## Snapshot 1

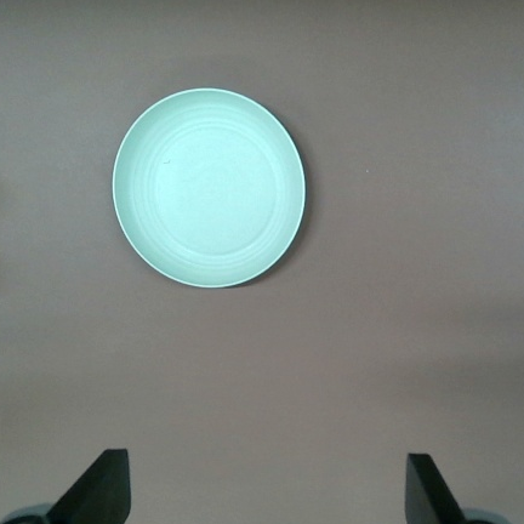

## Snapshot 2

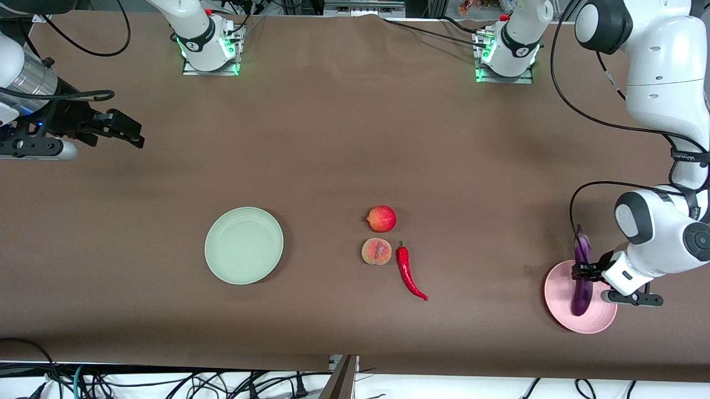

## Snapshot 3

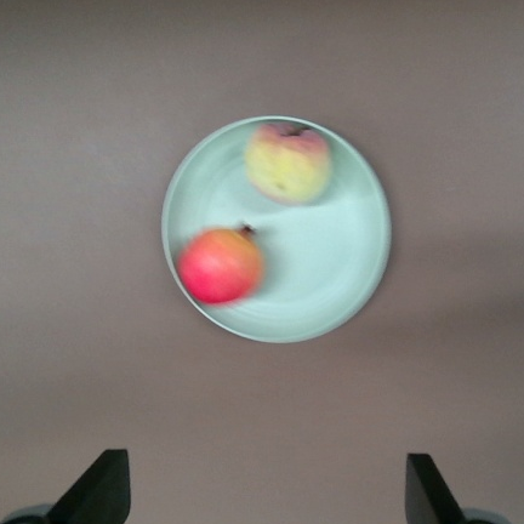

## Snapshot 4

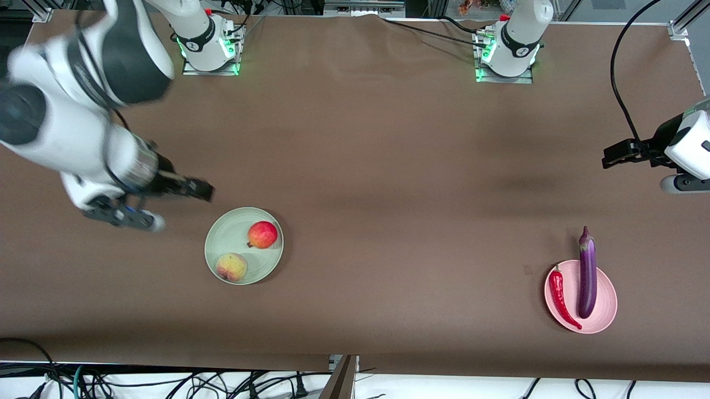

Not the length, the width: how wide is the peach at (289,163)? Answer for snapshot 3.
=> 79 millimetres or so.
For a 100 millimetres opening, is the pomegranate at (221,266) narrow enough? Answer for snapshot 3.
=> yes
